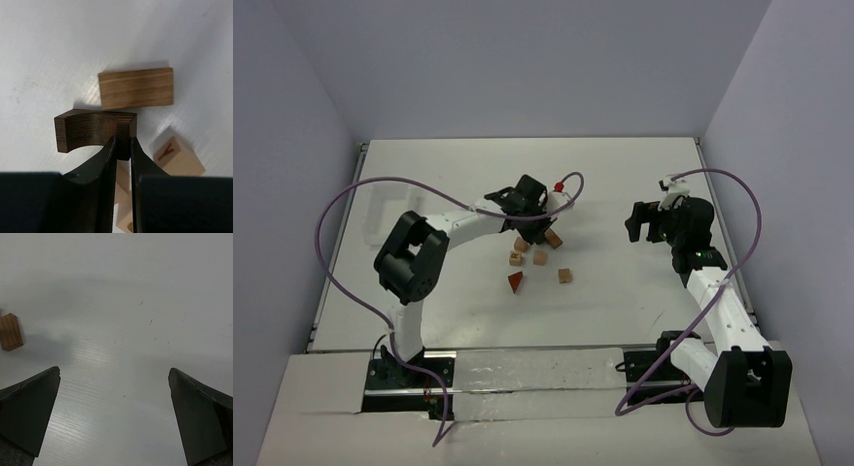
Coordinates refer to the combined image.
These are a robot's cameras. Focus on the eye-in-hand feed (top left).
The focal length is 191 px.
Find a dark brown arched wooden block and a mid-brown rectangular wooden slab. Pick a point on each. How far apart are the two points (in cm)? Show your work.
Dark brown arched wooden block: at (93, 130), depth ~ 15.9 cm
Mid-brown rectangular wooden slab: at (136, 88), depth ~ 15.1 cm
Gap across the image ~ 4.9 cm
Depth gap = 15.9 - 15.1 = 0.8 cm
Straight-line distance = sqrt(gap across the image**2 + depth gap**2) = sqrt(4.9**2 + 0.8**2) = 5.0 cm
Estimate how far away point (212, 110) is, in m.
0.170
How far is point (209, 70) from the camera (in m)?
0.160
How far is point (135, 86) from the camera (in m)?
0.150
